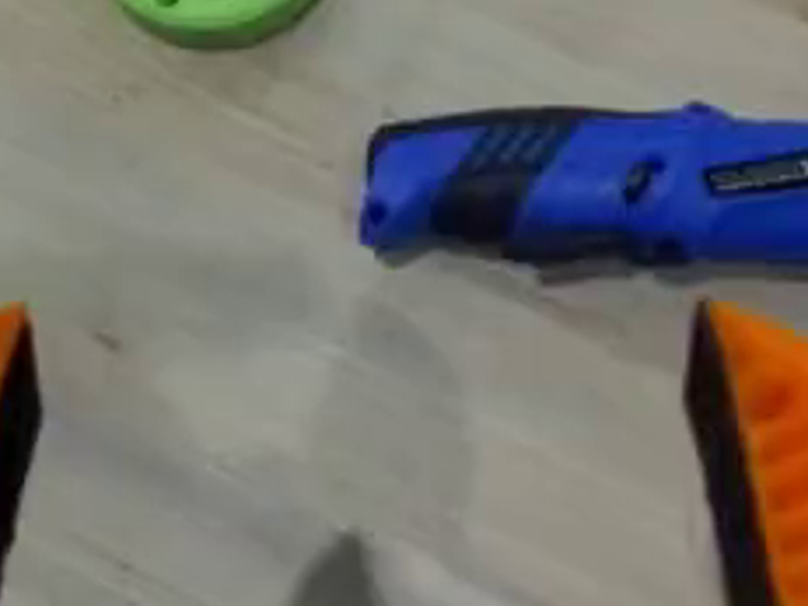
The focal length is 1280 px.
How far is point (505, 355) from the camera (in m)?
0.427
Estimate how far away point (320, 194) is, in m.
0.450
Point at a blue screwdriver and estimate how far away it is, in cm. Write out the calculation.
Position in the image: (533, 183)
Endpoints: (725, 260), (726, 112)
Span in the image = sqrt((726 - 725)^2 + (260 - 112)^2) = 148 px
Actual span ≈ 4.7 cm
Depth = focal length * actual span / span in the image = 1280 * 4.7 / 148 = 40.6 cm
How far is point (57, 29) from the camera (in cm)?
48.1
